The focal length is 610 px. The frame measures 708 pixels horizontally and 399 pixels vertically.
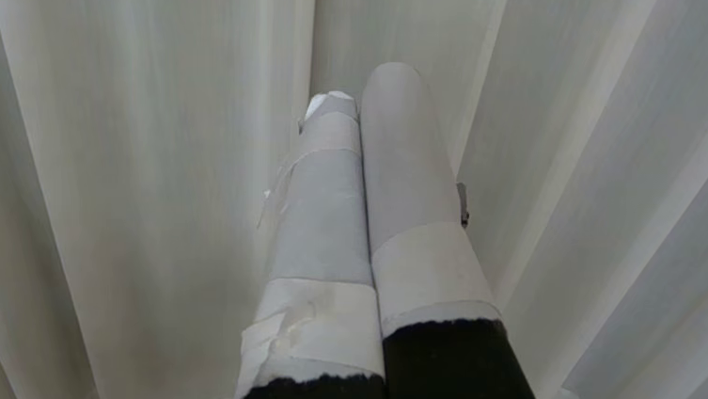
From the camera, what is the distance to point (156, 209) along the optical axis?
70.8cm

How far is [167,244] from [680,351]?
0.710 m

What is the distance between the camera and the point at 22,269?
73.9 cm

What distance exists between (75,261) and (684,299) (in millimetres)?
771

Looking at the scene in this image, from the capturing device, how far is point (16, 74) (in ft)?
1.695

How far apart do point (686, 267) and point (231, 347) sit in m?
0.632

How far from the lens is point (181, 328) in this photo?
0.885m

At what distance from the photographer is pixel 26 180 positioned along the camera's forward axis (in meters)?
0.656

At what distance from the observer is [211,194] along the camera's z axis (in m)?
0.695

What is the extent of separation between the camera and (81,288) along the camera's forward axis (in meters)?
0.745

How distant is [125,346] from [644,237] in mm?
695

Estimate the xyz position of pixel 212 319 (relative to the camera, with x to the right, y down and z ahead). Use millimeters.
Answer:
(-206, 172, 880)

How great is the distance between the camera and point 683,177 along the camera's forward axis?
2.161 feet

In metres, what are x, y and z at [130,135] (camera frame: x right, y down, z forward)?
(-0.237, -0.068, 0.619)

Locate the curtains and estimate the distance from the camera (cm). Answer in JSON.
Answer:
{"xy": [128, 41], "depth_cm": 54.3}
